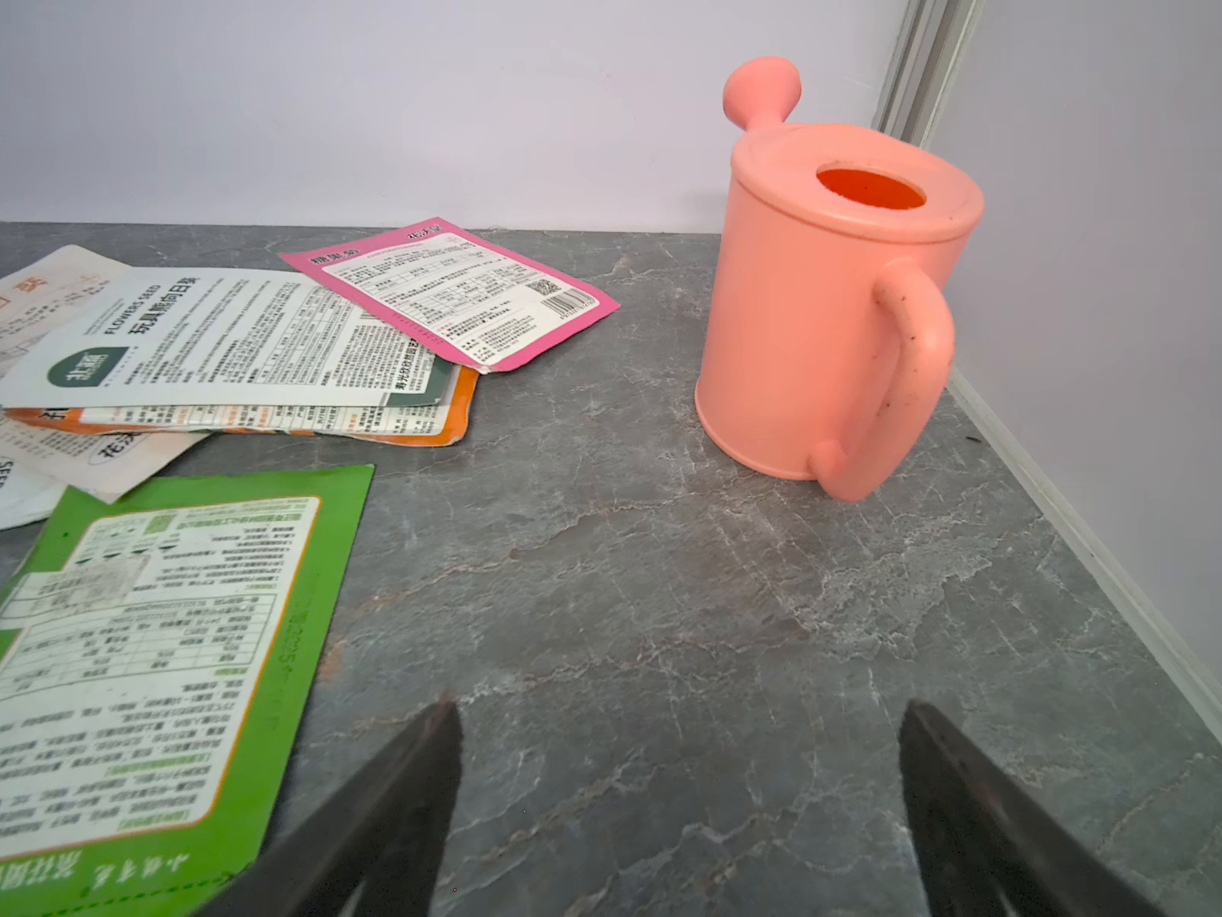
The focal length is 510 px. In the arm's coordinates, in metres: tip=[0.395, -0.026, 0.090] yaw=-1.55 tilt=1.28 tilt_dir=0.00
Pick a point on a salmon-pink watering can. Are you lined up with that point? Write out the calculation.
Salmon-pink watering can: at (851, 215)
Spot straight below the gripper: (658, 842)
Offset right in the image ≈ 0.055 m
Offset up in the image ≈ 0.138 m
Image right, in the arm's axes = (cos(yaw), sin(yaw)) = (cos(-1.55), sin(-1.55)) = (0.021, -1.000)
Image up, in the arm's axes = (-sin(yaw), cos(yaw)) = (1.000, 0.021)
Move = offset right * image right + offset up * image up = 0.055 * (0.021, -1.000) + 0.138 * (1.000, 0.021) = (0.139, -0.052) m
New position = tip + move = (0.395, -0.026) + (0.139, -0.052) = (0.534, -0.078) m
Length of the move = sqrt(0.139^2 + (-0.052)^2) = 0.148 m
Lined up (within 0.02 m)? 0.148 >= 0.02, so no
